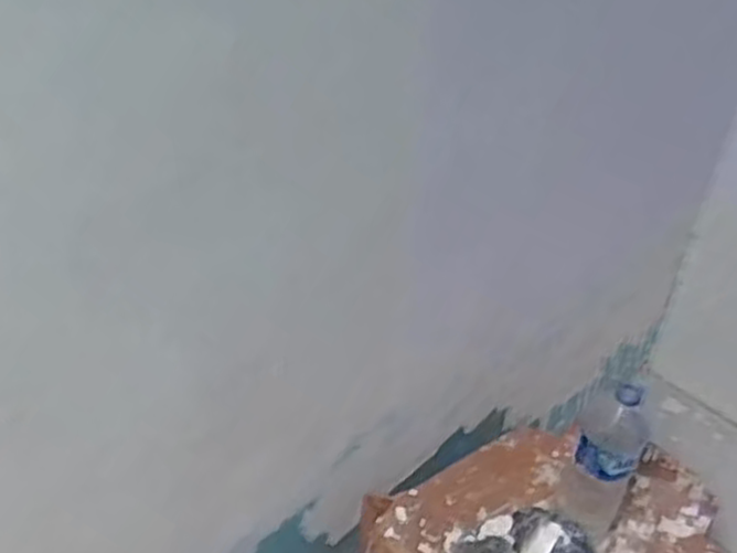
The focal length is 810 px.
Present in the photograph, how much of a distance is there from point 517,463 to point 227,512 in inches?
19.17

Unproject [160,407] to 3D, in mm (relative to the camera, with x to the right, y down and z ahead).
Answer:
(-222, 140, 848)

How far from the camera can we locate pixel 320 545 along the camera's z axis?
121.8 centimetres

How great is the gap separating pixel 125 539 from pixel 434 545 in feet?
1.406

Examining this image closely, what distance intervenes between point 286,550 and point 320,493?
0.099 meters

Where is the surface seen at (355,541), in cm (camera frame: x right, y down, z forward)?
(-2.1, 42.7, 128.2)

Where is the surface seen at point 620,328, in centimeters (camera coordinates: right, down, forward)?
(51.0, 10.6, 163.8)

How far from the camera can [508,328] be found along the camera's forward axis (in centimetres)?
134.9

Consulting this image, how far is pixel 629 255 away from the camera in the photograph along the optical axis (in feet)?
4.525

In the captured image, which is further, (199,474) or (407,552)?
(407,552)

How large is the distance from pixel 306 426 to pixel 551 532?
1.244ft

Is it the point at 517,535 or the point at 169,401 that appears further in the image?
the point at 517,535

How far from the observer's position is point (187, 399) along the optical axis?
871mm

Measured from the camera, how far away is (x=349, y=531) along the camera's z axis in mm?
1244

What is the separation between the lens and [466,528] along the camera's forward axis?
3.745 feet

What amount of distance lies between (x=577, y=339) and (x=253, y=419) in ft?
2.308

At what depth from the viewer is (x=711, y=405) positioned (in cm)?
179.4

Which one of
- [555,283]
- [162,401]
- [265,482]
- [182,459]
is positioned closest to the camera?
[162,401]

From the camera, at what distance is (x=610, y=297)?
1.440 meters

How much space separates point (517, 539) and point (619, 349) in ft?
2.399

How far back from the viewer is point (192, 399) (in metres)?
0.882

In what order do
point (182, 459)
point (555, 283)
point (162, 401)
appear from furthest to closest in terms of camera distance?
point (555, 283)
point (182, 459)
point (162, 401)

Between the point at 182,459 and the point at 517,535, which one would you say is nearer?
the point at 182,459
